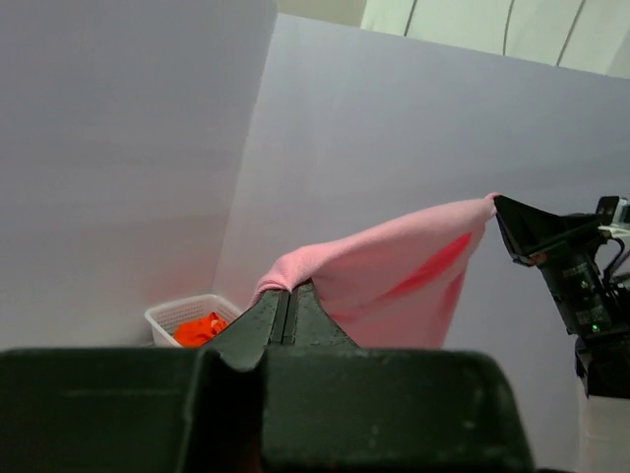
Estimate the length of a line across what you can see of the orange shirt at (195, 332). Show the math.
True size: about 15.4 cm
Edge pixels: (175, 340), (225, 322)
Size in pixels = sqrt((225 - 175)^2 + (340 - 322)^2) = 53 px
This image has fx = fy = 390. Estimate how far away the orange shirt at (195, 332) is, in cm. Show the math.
Distance = focal length * true size / size in pixels = 390 * 15.4 / 53 = 113.3 cm
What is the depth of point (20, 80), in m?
0.618
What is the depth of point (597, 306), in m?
0.465
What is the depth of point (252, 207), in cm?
112.6
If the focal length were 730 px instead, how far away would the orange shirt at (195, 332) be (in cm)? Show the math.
Distance = focal length * true size / size in pixels = 730 * 15.4 / 53 = 212.1 cm
